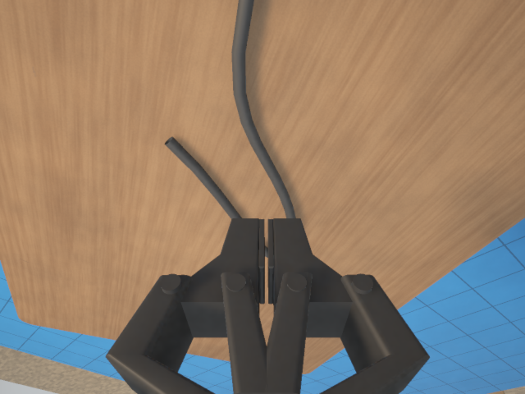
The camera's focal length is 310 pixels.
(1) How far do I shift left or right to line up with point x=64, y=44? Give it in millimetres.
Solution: Estimate: 101 mm left.
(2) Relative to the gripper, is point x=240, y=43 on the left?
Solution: yep
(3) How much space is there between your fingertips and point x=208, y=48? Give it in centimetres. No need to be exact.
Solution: Point x=208, y=48 is 11 cm away.
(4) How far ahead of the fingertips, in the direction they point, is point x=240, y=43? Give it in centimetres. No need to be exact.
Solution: Approximately 9 cm.
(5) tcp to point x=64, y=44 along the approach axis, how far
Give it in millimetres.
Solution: Approx. 102 mm.
